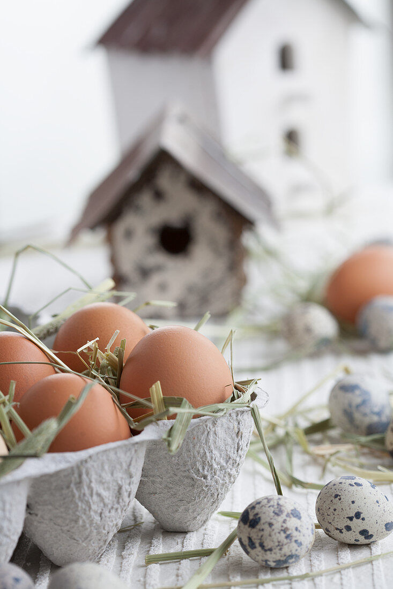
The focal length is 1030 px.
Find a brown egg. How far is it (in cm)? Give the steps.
Pixel: (83, 422)
Edges: (22, 399), (129, 429)
Apparent span = √((129 − 22)² + (429 − 399)²) = 111 px
True span ≈ 4.0 cm
Depth = focal length × true span / apparent span = 1030 × 4.0 / 111 = 37.1 cm
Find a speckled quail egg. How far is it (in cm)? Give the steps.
Pixel: (275, 531)
Edges: (238, 524), (314, 537)
Apparent span = √((314 − 238)² + (537 − 524)²) = 77 px
True span ≈ 2.9 cm
Depth = focal length × true span / apparent span = 1030 × 2.9 / 77 = 38.8 cm
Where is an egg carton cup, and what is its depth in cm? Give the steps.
Pixel: (195, 468)
Edges: (153, 516), (263, 392)
Apparent span = √((263 − 153)² + (516 − 392)²) = 166 px
True span ≈ 6.4 cm
Depth = focal length × true span / apparent span = 1030 × 6.4 / 166 = 39.7 cm
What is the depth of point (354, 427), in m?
0.490
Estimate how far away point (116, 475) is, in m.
0.374
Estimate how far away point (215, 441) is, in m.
0.392
